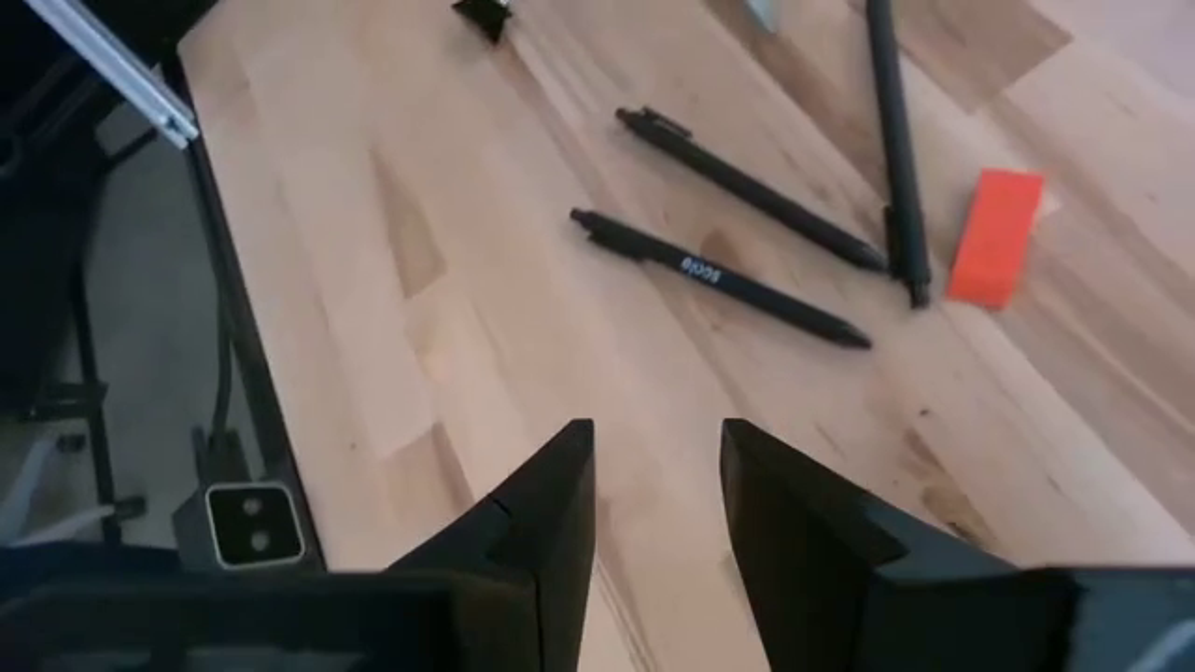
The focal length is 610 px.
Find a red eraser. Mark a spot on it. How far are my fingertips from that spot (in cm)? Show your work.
Where the fingertips would meet: at (668, 439), depth ≈ 10.9 cm
Red eraser: at (992, 238), depth ≈ 20.6 cm
Ahead = object depth - fingertip depth = 20.6 - 10.9 = 9.7 cm
Right of the fingertips ≈ 12.0 cm
Down from the fingertips ≈ -5.2 cm
Total distance = sqrt(ahead^2 + right^2 + down^2) = sqrt(9.7^2 + 12.0^2 + (-5.2)^2) = 16.3 cm
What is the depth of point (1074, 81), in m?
0.219
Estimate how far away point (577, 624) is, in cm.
8.5
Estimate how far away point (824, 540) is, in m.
0.066
